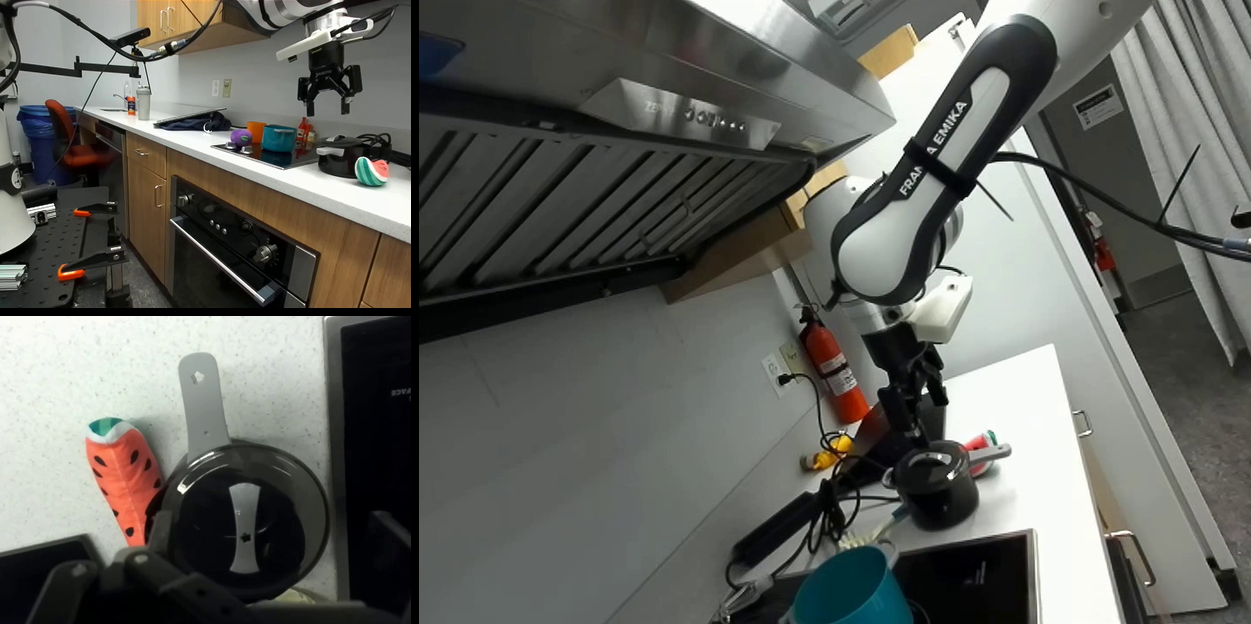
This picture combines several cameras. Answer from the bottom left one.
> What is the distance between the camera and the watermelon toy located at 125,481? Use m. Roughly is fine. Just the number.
0.26
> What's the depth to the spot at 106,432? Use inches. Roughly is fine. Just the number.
9
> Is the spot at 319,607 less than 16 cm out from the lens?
Yes.
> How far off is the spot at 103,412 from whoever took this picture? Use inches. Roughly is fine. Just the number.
12
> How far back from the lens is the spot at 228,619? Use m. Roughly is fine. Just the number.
0.08
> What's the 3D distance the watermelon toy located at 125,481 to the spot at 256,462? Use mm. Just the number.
103
